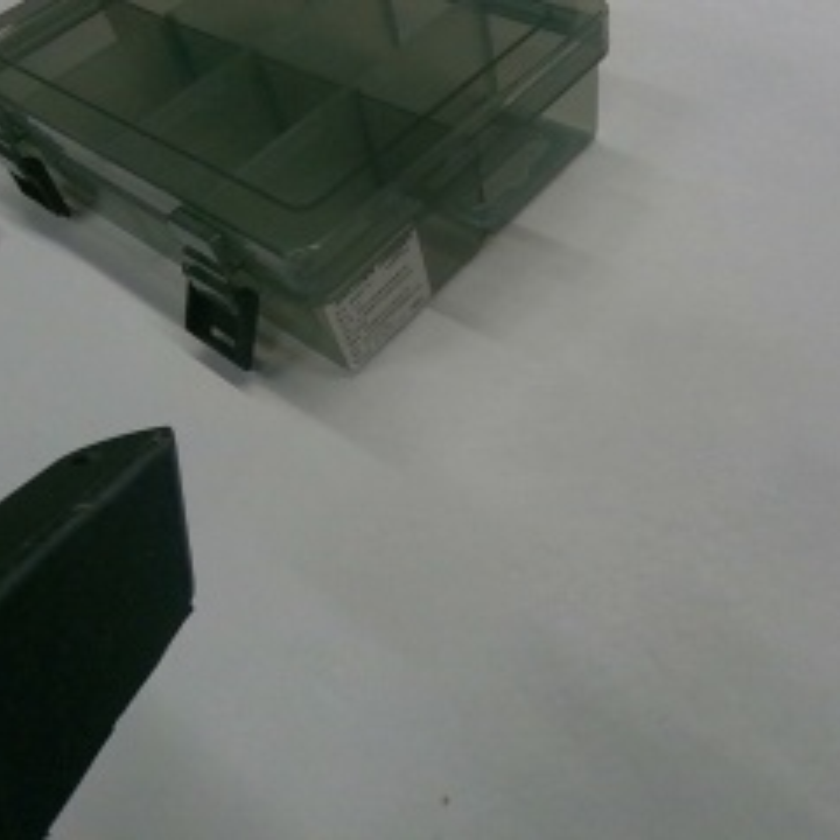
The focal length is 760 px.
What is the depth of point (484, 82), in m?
0.214
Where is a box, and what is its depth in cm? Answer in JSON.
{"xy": [309, 141], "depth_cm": 21.3}
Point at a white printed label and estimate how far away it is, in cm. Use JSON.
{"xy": [369, 313], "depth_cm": 21.0}
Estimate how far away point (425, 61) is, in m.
0.237
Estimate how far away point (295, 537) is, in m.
0.195
